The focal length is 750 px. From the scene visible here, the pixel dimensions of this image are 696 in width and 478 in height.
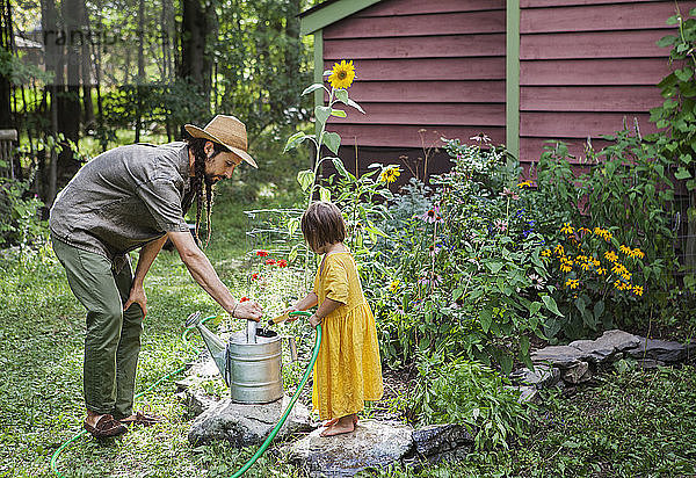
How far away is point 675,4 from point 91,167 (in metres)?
3.99

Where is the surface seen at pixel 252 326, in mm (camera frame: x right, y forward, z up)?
(-431, 3373, -395)

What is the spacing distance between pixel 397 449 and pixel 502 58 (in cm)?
376

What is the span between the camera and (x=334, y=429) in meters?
3.42

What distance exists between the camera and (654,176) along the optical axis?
15.8 ft

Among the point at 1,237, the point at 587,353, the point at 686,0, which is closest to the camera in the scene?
the point at 587,353

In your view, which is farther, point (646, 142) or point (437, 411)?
point (646, 142)

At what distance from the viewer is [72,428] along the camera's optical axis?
394 cm

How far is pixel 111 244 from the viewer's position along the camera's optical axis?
365cm

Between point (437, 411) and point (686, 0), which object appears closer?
point (437, 411)

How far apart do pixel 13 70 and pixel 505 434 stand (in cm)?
766

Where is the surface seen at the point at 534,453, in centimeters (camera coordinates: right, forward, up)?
(86, 347, -99)

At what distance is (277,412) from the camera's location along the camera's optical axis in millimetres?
3584

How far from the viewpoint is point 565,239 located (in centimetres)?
471

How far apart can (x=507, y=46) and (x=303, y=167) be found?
343 inches

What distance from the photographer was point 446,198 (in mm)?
4410

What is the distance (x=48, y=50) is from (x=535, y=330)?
343 inches

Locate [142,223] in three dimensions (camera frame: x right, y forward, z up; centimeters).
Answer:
(-100, 364, 8)

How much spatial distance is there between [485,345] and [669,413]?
980 millimetres

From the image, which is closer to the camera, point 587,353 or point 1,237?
point 587,353

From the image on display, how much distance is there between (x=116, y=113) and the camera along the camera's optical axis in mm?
11305

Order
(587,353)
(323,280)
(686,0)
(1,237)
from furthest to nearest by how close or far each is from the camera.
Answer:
(1,237) → (686,0) → (587,353) → (323,280)

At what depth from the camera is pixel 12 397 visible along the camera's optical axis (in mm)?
4348
